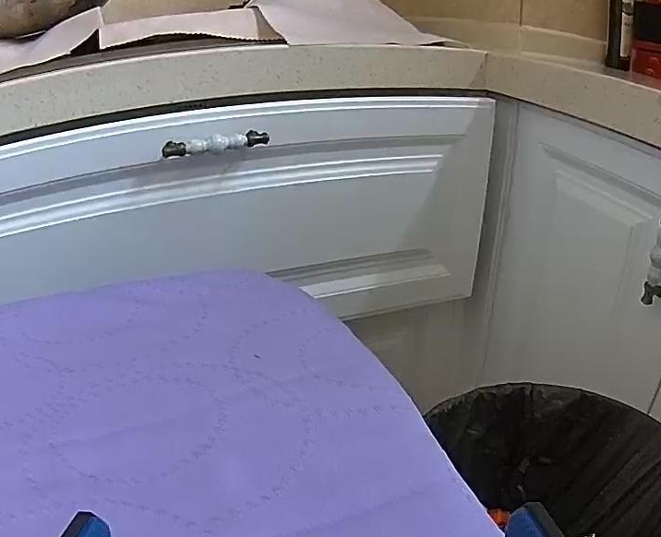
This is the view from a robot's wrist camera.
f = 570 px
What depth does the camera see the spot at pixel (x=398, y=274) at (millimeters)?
807 mm

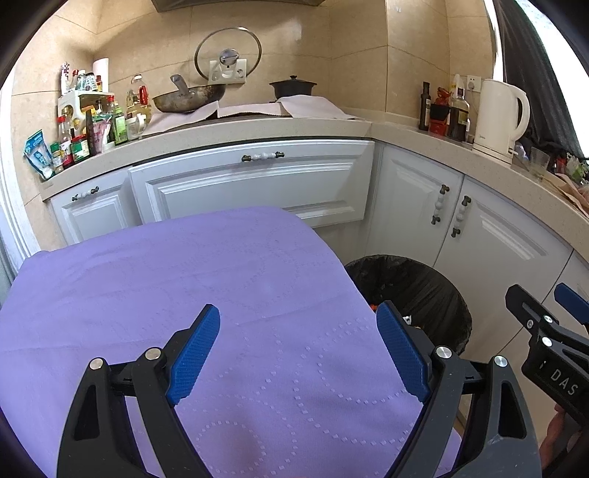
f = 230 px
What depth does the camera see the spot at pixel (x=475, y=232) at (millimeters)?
436 mm

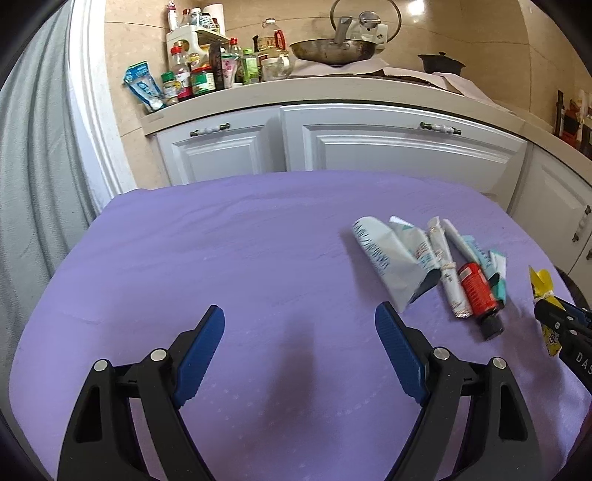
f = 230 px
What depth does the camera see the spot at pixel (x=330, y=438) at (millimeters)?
99 mm

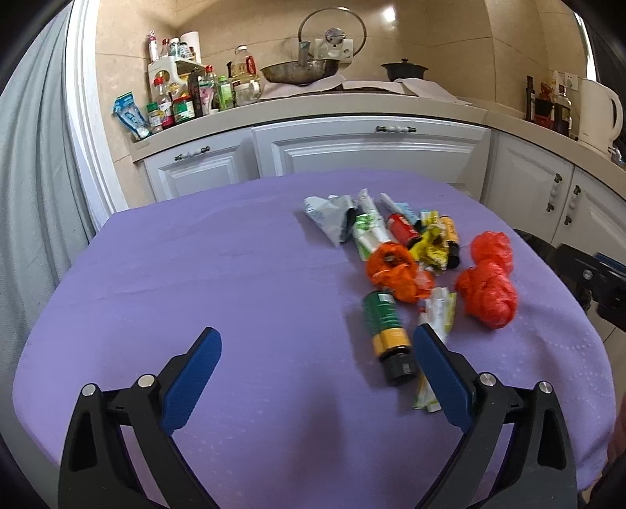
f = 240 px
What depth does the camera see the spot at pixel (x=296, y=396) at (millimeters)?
139 mm

